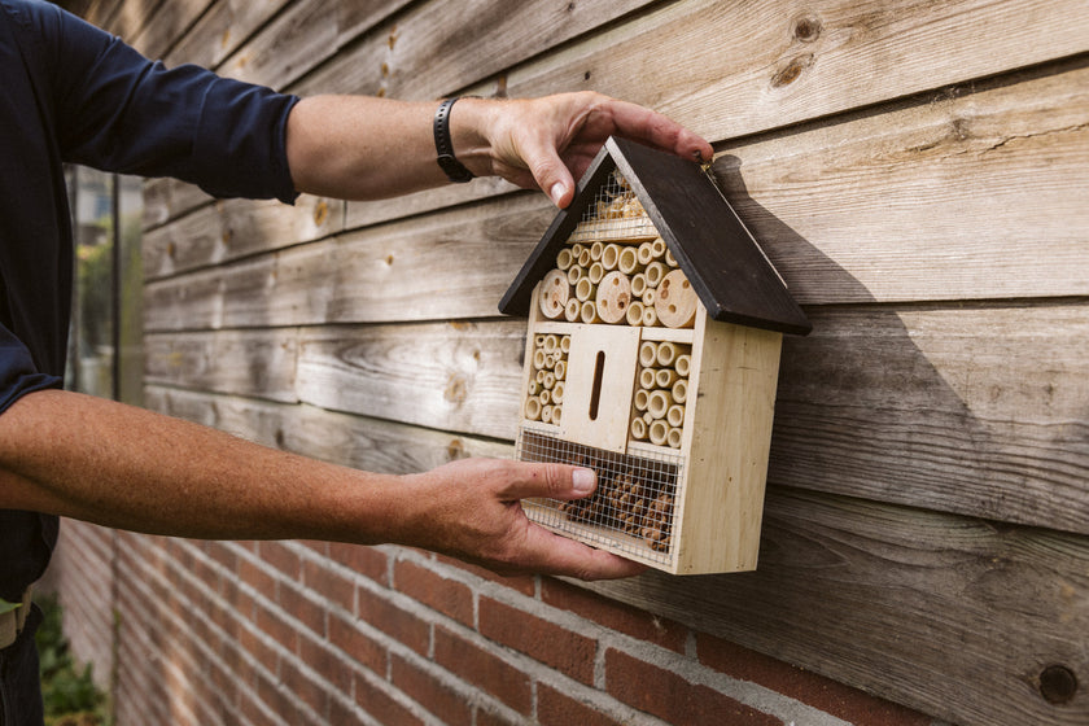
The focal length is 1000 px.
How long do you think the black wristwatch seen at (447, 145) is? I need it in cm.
6 cm.

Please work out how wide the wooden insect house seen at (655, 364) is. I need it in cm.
17 cm.

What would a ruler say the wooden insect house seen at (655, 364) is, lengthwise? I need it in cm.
26 cm.

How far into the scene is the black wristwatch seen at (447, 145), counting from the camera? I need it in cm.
78 cm.

